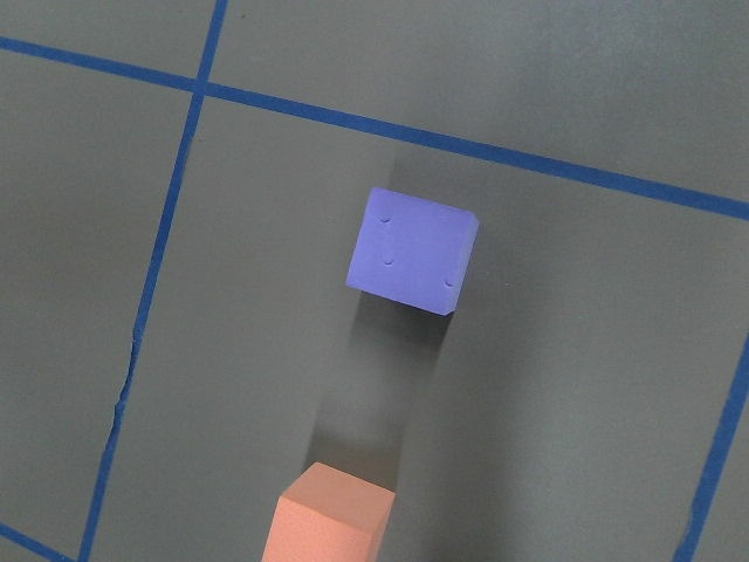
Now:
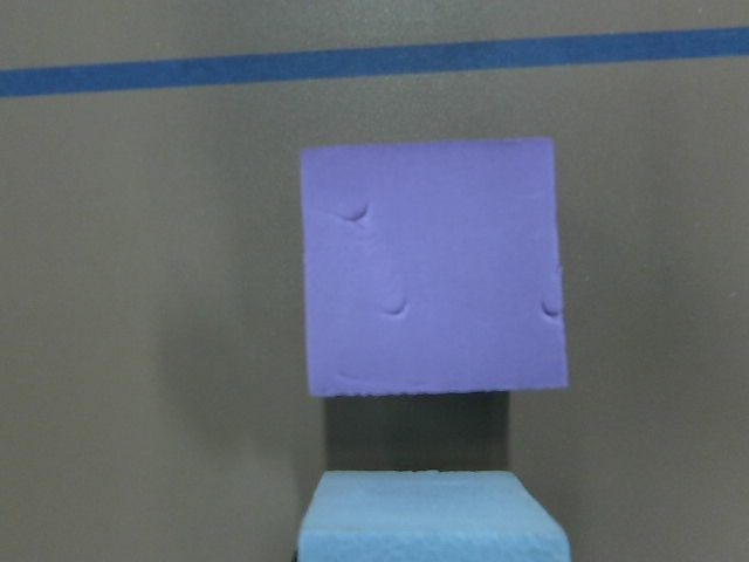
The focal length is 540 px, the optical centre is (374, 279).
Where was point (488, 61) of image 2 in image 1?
[495, 157]
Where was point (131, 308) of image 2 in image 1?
[286, 227]
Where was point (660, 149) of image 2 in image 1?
[570, 230]
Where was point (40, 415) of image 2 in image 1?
[231, 262]
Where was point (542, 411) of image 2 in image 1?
[462, 342]
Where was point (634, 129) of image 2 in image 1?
[560, 215]
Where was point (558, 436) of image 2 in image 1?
[466, 357]
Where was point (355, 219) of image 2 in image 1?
[384, 221]
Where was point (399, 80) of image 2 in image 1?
[447, 154]
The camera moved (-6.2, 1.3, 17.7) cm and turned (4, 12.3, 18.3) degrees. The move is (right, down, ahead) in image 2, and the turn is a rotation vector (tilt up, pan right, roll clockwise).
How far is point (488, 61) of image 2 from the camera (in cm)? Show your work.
Same point in image 1: (495, 157)
Lens distortion: small
Corrected for the turn = (495, 157) rotated by (-4, -12.3, -18.3) degrees = (341, 185)
Disparity in x = 341 - 488 = -147 px
Pixels from centre = 341 - 374 = -33 px
Depth = (focal length * move right - pixels from centre * move ahead) / disparity = (540 * (-6.2) - (-33) * 17.7) / (-147) = (-3348 - (-584.1)) / (-147) = -2763.9 / (-147) = 18.8 cm
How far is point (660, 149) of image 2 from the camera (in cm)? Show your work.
Same point in image 1: (570, 230)
Lens distortion: small
Corrected for the turn = (570, 230) rotated by (-4, -12.3, -18.3) degrees = (430, 231)
Disparity in x = 430 - 660 = -230 px
Pixels from centre = 430 - 374 = 56 px
Depth = (focal length * move right - pixels from centre * move ahead) / disparity = (540 * (-6.2) - 56 * 17.7) / (-230) = (-3348 - 991.2) / (-230) = -4339.2 / (-230) = 18.9 cm
